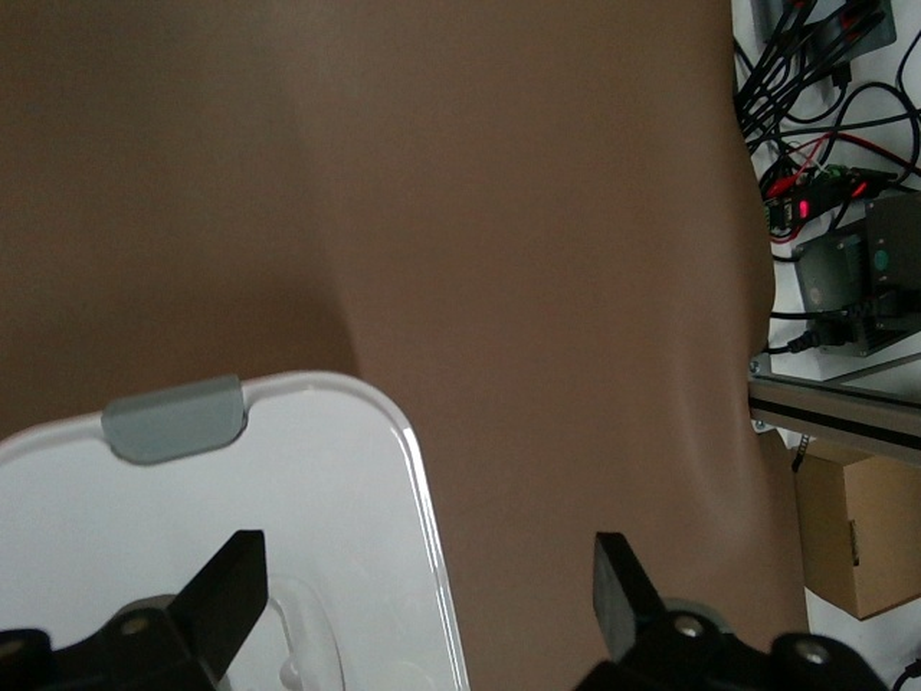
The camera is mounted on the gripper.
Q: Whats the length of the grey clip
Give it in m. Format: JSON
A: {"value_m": 0.066}
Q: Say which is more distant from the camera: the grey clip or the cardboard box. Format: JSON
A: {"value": "cardboard box"}
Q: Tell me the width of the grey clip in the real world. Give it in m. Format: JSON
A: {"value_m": 0.035}
